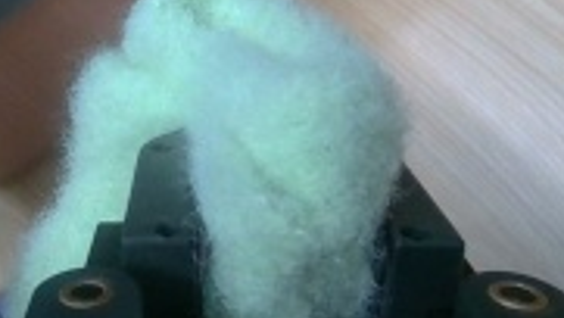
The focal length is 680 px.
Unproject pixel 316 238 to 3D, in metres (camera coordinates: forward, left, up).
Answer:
(0.081, -0.004, -0.009)

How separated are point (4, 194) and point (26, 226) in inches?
0.87

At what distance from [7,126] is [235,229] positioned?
0.681 ft

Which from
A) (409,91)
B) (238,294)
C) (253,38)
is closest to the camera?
(238,294)

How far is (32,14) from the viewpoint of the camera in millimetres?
227

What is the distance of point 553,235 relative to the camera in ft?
0.697

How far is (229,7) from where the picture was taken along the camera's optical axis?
105 mm

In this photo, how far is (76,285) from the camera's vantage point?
7.0 cm

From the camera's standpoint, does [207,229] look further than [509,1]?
No

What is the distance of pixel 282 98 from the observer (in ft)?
0.286

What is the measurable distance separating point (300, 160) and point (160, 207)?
0.018 metres

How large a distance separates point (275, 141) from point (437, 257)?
0.92 inches

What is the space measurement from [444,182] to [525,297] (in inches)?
6.18

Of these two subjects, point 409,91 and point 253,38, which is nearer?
point 253,38

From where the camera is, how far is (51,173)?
282 mm

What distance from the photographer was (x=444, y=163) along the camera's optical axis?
23.3 cm

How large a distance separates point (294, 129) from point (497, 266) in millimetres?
146

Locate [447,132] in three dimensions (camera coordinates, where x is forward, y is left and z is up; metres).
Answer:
(0.238, -0.055, 0.009)

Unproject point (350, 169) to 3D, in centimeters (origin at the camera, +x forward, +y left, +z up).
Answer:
(8.5, -0.8, -0.1)

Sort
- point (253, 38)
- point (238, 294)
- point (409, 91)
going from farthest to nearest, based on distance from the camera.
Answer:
point (409, 91) → point (253, 38) → point (238, 294)

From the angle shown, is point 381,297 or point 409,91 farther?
point 409,91

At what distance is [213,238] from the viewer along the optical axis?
8.1 cm

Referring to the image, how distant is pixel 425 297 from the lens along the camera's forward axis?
0.082 m
